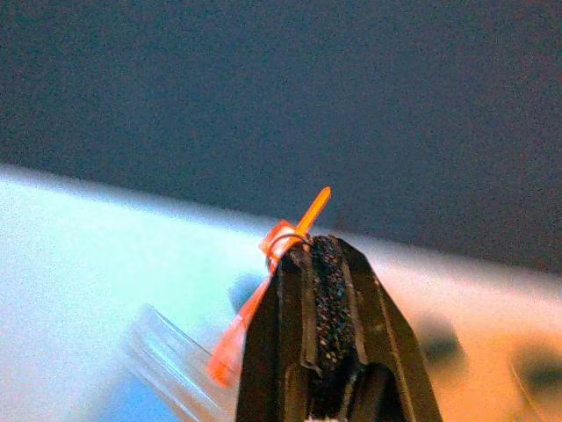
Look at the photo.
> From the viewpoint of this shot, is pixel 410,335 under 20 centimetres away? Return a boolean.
True
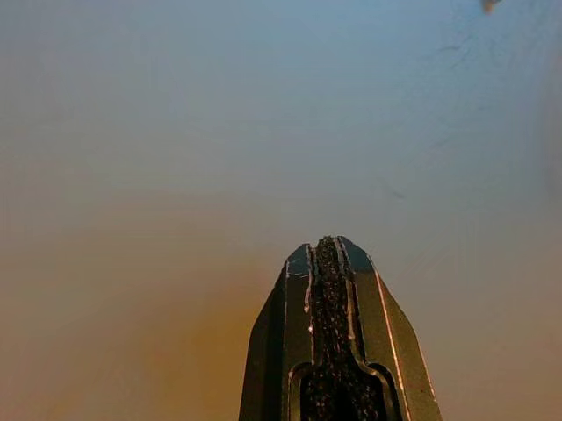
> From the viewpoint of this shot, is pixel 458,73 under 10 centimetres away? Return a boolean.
False
